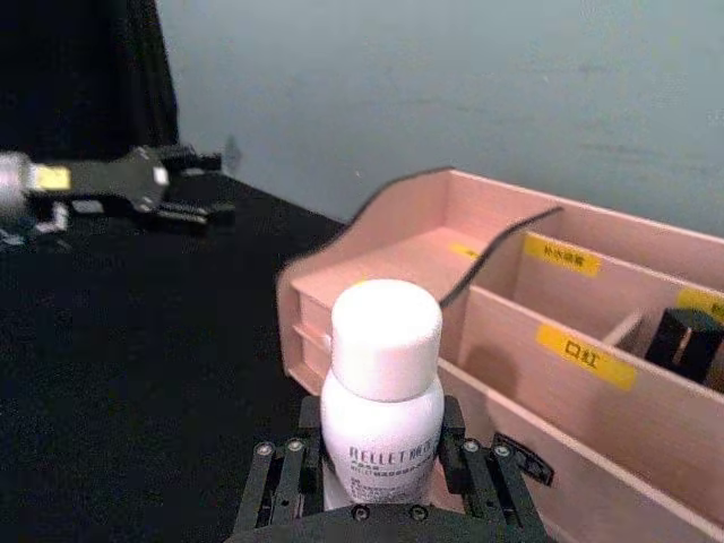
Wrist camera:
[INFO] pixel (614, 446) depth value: 22.9cm
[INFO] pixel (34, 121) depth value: 80.2cm
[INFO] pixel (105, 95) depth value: 86.5cm
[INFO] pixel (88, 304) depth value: 44.9cm
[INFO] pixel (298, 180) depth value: 71.1cm
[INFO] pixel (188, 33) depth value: 81.5cm
